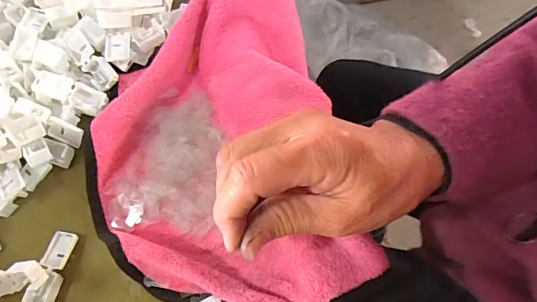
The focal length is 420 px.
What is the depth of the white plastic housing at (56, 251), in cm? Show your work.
Endpoints: (69, 232), (49, 270)
Real span: about 3.2 cm
Apparent span = sqrt((69 - 49)^2 + (270 - 232)^2) = 43 px
Depth = focal length * real span / apparent span = 420 * 3.2 / 43 = 31.3 cm
